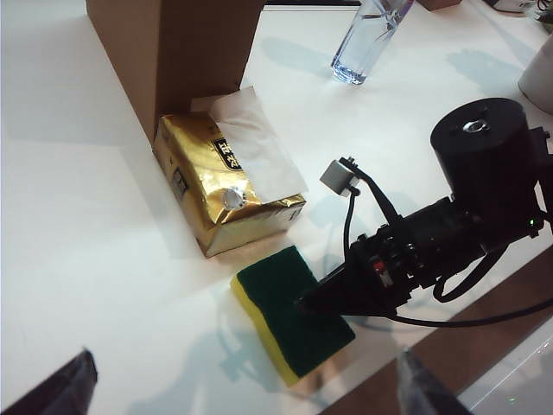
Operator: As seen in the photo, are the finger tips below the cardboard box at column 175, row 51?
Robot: Yes.
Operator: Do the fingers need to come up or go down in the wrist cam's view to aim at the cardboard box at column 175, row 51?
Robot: Up, in the camera frame.
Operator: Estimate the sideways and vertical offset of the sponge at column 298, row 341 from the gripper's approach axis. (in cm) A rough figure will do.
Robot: In the tool frame, pointing the fingers straight at the sponge at column 298, row 341 calls for a shift of 2 cm right and 18 cm down.
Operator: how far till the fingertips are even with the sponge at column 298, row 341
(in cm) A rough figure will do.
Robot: Estimated 17 cm.
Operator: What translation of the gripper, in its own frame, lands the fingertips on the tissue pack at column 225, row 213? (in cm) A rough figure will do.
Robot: The gripper should go 4 cm left, 9 cm down and 23 cm forward.
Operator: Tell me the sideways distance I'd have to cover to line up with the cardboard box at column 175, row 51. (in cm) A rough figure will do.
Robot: 9 cm left or so.
